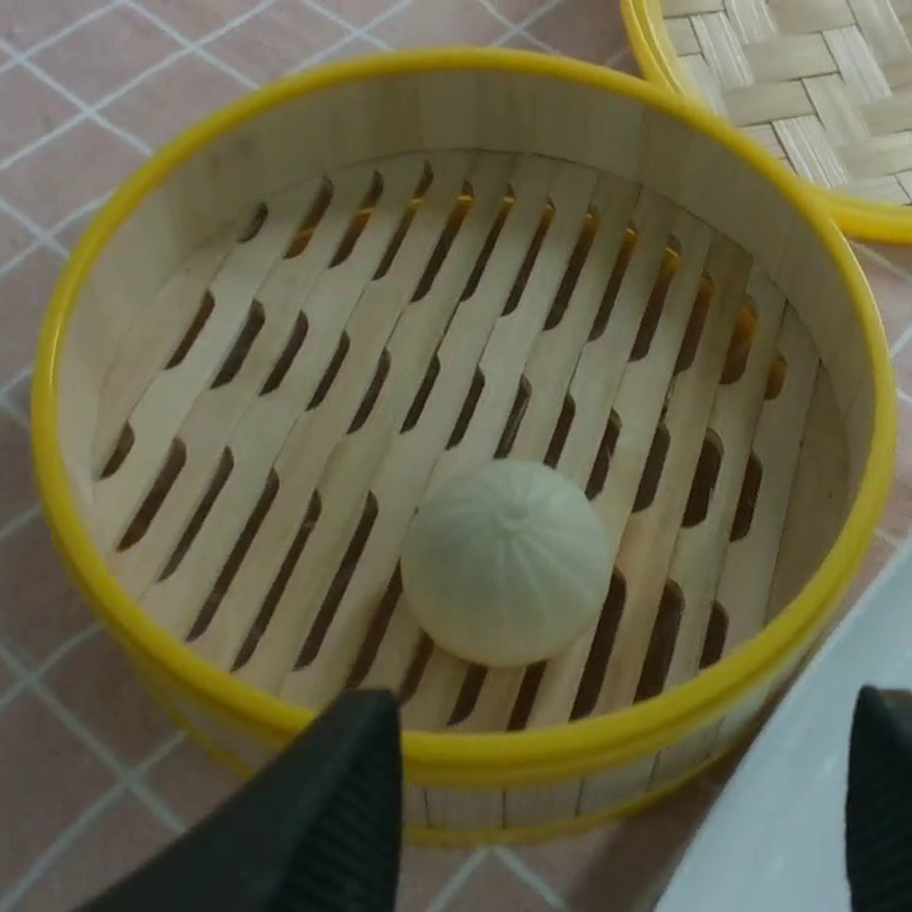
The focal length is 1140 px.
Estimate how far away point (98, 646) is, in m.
0.31
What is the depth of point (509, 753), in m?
0.25
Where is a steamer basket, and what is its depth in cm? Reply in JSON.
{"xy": [460, 261], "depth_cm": 35.8}
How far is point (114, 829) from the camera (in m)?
0.28
